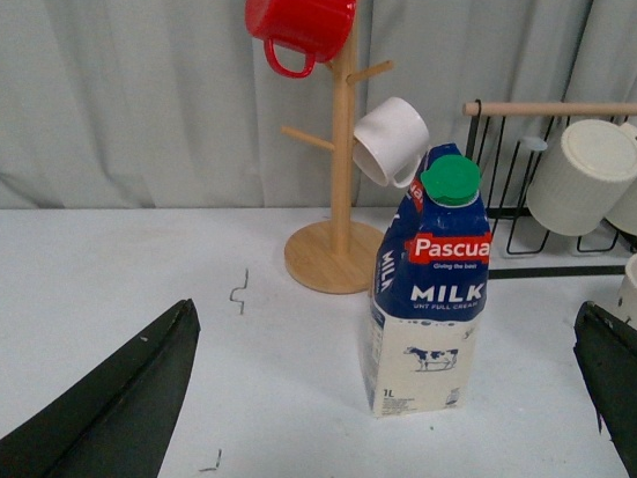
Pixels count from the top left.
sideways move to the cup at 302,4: Left by 3.4 cm
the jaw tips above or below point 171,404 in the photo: Above
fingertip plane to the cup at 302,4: 29.7 cm
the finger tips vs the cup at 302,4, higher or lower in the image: Lower
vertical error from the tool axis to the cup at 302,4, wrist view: Up by 2.9 cm
